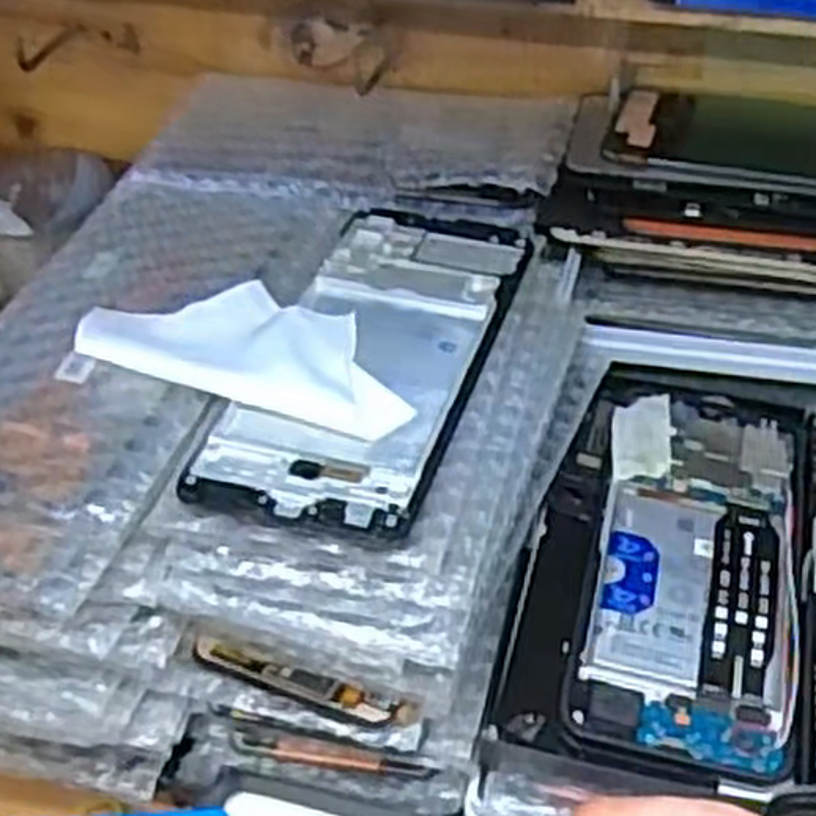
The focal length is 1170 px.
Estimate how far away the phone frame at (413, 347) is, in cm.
38.5
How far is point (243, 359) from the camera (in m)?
0.379
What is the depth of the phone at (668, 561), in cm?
42.5
